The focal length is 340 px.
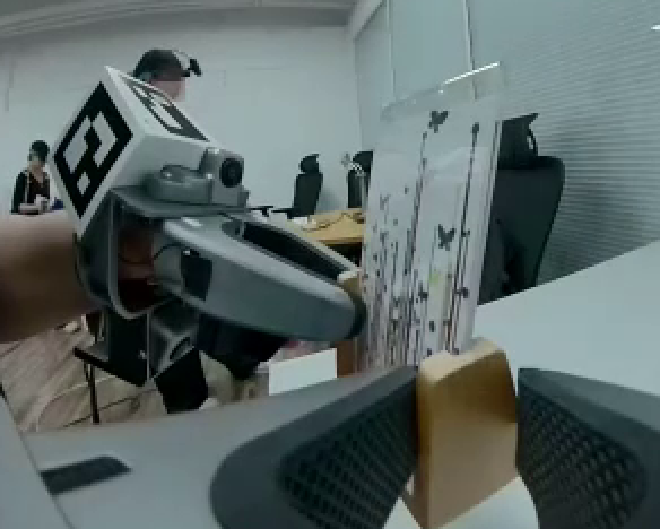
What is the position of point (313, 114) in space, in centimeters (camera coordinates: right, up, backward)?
(-25.4, 158.6, -360.3)

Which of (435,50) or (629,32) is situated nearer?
(629,32)

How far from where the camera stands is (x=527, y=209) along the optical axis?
2.888 feet

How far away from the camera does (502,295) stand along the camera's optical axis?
0.922 metres

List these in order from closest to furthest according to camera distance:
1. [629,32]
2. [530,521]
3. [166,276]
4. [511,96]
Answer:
[166,276], [530,521], [629,32], [511,96]

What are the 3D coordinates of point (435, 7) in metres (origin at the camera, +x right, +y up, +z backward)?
(0.489, 1.475, -1.579)

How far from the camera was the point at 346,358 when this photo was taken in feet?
0.516

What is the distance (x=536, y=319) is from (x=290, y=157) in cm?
353.1

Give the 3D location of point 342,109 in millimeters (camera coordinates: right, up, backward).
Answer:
(56, 1667, -3594)

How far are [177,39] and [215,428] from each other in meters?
4.362

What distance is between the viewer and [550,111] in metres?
0.951

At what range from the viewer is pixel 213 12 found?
10.776ft

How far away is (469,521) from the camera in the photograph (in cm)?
23.8

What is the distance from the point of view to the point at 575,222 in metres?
0.966

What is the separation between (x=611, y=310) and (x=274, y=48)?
3959 mm

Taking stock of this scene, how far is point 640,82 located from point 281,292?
3.433 ft

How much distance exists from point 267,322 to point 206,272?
3.5cm

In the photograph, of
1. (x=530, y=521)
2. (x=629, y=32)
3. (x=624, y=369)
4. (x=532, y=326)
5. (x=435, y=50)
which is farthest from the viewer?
(x=435, y=50)

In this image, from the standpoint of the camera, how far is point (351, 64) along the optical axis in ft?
11.361

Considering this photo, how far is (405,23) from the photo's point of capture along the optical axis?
79.19 inches

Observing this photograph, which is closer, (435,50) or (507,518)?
(507,518)

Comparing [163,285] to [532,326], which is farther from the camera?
[532,326]

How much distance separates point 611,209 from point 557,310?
1.997ft
